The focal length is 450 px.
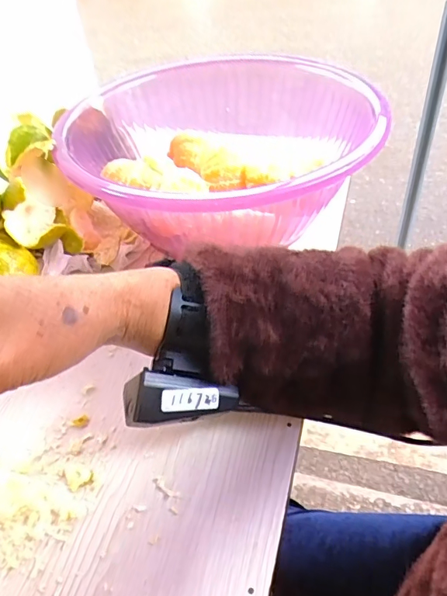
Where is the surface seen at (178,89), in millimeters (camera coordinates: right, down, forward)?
(-56, -256, 551)

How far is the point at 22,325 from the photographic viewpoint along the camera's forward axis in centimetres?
22.5

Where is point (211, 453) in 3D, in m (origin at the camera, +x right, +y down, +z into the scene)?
(-0.008, 0.108, 0.311)

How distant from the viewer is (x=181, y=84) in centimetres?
54.8

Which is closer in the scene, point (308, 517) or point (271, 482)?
point (271, 482)

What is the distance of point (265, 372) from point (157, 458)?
0.10 meters

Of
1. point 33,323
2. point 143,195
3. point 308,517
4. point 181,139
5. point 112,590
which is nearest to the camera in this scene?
point 33,323

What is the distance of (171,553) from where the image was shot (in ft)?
0.89

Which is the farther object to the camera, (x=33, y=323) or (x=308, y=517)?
(x=308, y=517)

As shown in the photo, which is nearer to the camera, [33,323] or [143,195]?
[33,323]

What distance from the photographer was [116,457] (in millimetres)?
316

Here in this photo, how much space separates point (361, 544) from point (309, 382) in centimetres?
31.5

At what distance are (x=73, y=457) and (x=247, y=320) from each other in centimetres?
16.2

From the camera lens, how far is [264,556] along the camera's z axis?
26.4cm

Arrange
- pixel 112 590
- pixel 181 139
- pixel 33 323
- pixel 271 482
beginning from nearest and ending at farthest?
pixel 33 323 → pixel 112 590 → pixel 271 482 → pixel 181 139

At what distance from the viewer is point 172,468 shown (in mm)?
305

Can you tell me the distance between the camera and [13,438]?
33.4 cm

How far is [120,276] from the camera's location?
0.26 meters

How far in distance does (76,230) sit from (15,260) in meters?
0.07

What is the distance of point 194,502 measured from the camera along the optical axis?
0.29m

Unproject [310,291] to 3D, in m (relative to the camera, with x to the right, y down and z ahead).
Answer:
(0.057, -0.004, 0.295)

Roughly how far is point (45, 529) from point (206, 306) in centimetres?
17.6

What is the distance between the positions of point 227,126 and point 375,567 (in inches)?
22.09
